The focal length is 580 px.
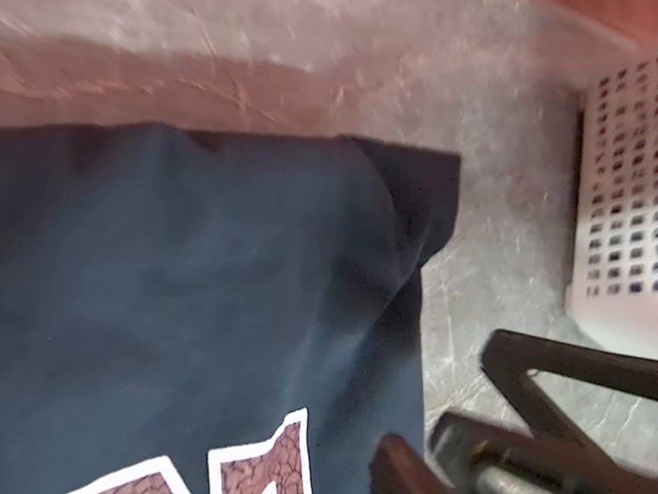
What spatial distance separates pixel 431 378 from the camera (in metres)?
0.351

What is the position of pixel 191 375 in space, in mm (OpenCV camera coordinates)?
(-49, 41, 207)

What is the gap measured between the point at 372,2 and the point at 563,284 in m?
0.233

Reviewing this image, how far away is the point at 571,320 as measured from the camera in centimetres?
46.2

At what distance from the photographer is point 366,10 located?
1.109 feet

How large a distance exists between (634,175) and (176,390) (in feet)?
1.161

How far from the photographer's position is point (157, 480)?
0.650ft

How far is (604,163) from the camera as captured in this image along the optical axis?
46.2 centimetres

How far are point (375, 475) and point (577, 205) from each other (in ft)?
1.377

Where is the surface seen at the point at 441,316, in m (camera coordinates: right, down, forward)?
(0.057, 0.033, 0.362)

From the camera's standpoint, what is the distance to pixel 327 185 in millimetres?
244

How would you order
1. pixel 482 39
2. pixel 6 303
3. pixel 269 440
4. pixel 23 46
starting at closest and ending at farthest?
pixel 6 303 < pixel 23 46 < pixel 269 440 < pixel 482 39

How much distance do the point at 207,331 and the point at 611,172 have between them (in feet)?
1.131

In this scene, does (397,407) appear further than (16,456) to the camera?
Yes

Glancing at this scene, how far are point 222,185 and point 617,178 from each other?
1.086 ft

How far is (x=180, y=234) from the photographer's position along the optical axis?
19.7 centimetres

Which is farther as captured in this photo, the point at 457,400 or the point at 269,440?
the point at 457,400

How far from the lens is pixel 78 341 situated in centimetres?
17.6

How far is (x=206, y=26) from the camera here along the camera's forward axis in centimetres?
25.5

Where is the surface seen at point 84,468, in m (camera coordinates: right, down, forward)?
(-0.076, 0.064, 0.179)

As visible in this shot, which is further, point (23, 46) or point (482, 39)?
point (482, 39)

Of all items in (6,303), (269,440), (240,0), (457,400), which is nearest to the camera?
(6,303)

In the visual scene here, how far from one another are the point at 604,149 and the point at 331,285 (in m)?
0.297
